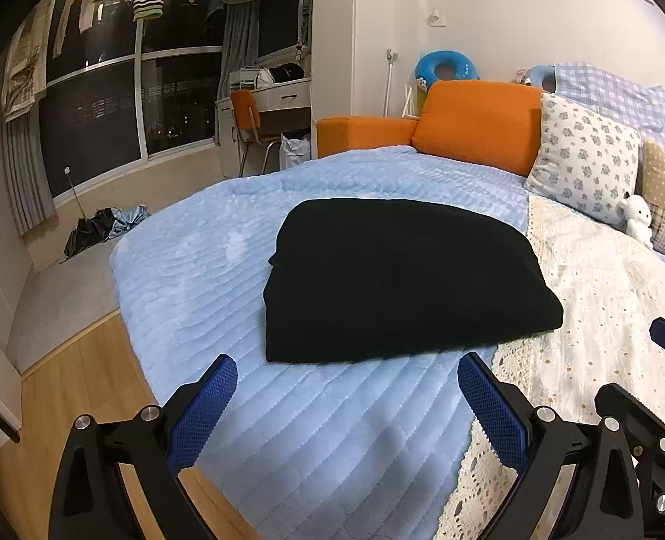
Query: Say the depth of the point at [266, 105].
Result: roughly 59.4 inches
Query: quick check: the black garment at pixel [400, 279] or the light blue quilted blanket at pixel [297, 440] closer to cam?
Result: the light blue quilted blanket
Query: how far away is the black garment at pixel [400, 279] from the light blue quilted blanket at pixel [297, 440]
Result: roughly 5.7 inches
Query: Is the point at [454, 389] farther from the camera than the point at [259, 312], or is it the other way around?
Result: the point at [259, 312]
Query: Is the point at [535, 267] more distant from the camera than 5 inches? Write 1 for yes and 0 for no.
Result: 1
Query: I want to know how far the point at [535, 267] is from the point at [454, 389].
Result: roughly 6.1 inches
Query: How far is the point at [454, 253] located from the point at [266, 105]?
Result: roughly 68.3 inches
